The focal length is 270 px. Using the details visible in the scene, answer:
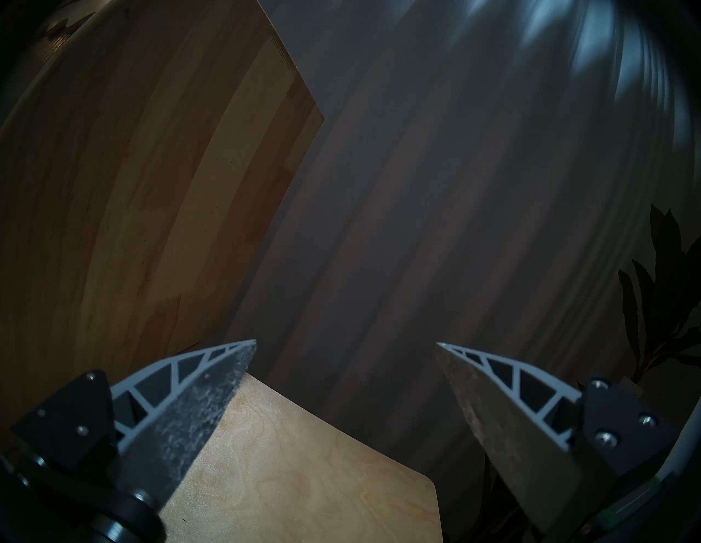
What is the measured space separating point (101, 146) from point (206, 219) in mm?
139

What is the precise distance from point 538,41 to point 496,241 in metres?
0.792

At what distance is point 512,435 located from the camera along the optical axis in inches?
2.44

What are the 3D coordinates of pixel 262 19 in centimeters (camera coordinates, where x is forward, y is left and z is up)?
(17.5, 6.6, 19.7)

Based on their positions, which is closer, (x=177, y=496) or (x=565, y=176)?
(x=177, y=496)

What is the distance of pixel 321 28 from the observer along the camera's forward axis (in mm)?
840

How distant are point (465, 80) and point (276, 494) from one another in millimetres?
1123

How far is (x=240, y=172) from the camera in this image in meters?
0.274

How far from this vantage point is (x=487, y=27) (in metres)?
0.767

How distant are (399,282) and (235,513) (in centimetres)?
73.9

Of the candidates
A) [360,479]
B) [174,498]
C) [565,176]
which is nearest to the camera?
[174,498]

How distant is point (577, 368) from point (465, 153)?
85.8 cm

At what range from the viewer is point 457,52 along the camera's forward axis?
78.8 centimetres

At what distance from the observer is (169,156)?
0.182 metres

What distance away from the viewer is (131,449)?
4.6 cm

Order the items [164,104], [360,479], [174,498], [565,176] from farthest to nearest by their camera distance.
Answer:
[565,176]
[360,479]
[174,498]
[164,104]

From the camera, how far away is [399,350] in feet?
2.893

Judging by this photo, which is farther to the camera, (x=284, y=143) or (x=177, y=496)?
(x=284, y=143)

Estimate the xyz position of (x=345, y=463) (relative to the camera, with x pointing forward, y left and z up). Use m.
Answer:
(0.327, 0.002, -0.257)

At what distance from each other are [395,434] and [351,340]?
15.45 inches

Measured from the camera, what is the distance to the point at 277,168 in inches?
13.38

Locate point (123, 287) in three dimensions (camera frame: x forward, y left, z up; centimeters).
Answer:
(20.3, 18.9, -1.5)

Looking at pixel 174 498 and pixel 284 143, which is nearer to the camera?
pixel 174 498
